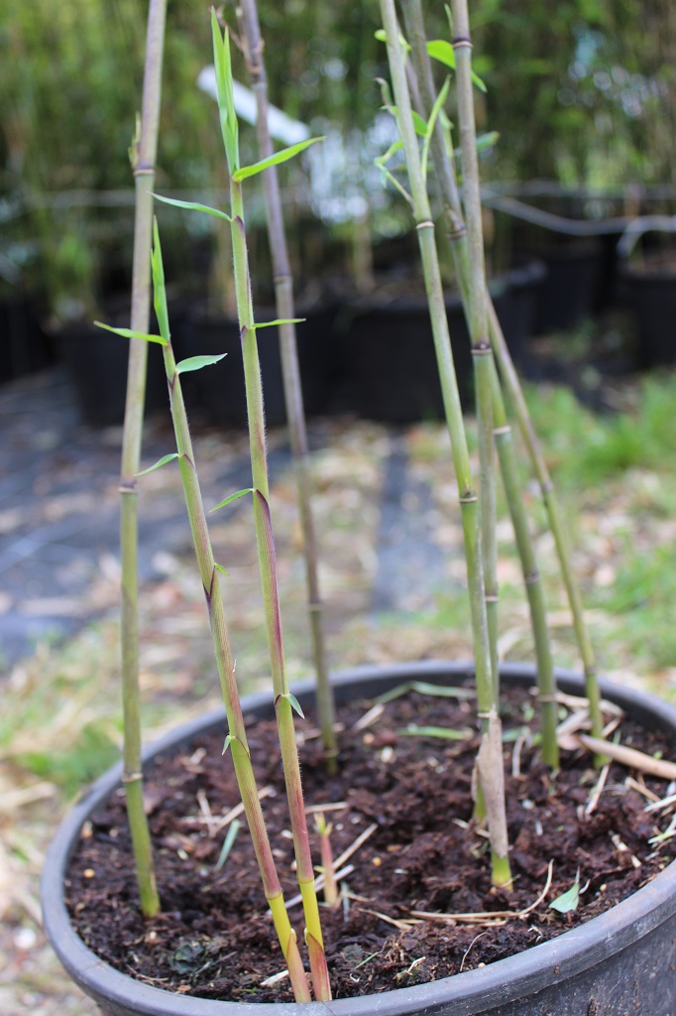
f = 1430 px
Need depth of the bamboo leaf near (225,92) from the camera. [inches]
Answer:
Somewhere near 29.7 in.
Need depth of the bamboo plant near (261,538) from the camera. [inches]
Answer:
Somewhere near 31.9 in.
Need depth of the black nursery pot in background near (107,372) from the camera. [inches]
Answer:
Somewhere near 123.3 in.
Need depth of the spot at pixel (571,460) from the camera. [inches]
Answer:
Somewhere near 92.8 in.
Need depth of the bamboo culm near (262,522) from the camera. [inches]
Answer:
Somewhere near 31.7 in.
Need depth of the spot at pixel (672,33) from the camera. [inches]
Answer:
Somewhere near 111.4 in.
